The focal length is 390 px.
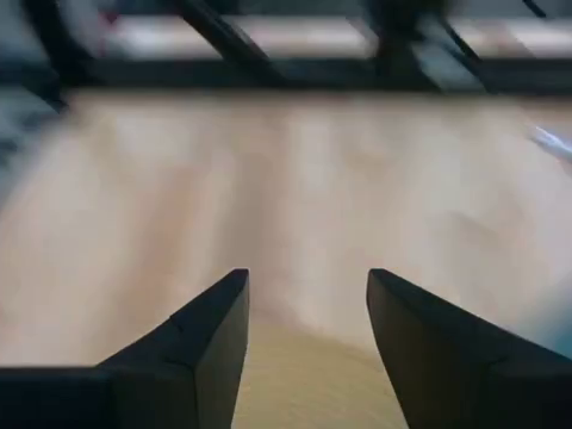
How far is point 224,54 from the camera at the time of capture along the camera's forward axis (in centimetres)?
39.7

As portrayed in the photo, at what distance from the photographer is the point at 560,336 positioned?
240mm

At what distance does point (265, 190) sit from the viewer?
331 millimetres

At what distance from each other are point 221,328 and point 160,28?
0.58m

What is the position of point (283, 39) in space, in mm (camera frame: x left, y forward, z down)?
(5, 521, -235)

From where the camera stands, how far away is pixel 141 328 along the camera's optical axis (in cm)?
24.5

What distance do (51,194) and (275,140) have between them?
0.21 metres

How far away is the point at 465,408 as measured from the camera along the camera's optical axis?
2.49 inches

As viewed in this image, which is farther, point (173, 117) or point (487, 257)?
point (173, 117)

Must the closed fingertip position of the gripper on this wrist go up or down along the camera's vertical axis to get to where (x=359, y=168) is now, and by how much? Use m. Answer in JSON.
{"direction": "up", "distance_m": 0.060}

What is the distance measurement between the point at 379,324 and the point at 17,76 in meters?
0.51

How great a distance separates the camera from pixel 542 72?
435 mm

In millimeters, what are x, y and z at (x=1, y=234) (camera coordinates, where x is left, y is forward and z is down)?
(230, 301, 16)

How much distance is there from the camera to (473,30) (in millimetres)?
521

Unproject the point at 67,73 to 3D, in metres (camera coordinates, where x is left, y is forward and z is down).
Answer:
(0.246, 0.422, -0.159)

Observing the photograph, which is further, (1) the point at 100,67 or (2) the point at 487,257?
(1) the point at 100,67

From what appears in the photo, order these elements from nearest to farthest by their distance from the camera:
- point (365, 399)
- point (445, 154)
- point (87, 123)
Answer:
point (365, 399) → point (445, 154) → point (87, 123)

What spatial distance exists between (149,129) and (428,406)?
0.38 metres

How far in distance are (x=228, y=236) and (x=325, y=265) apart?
0.256 ft

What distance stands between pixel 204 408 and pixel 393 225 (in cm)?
26.1

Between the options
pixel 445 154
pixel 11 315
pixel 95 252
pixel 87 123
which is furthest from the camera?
pixel 87 123

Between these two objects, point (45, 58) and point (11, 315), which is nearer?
point (11, 315)

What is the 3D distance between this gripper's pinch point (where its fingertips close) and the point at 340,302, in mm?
156

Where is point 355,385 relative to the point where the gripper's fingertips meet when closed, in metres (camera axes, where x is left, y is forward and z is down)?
(-0.033, 0.110, 0.078)

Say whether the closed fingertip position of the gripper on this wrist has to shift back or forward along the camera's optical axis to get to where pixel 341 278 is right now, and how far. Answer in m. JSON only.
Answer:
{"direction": "forward", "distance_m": 0.161}

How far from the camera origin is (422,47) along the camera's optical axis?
1.323ft

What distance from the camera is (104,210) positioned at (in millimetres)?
317
